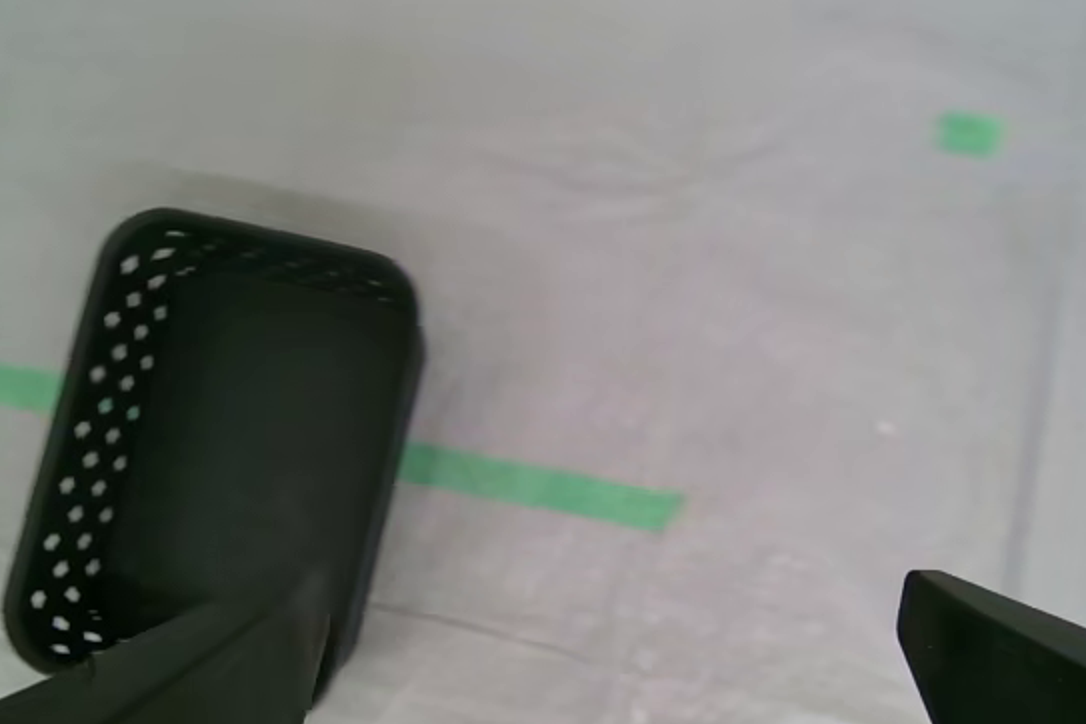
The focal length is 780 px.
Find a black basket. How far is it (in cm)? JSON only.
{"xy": [231, 423], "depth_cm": 36.3}
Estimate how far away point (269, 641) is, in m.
0.087
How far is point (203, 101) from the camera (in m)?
0.377
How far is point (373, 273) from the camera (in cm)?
32.5
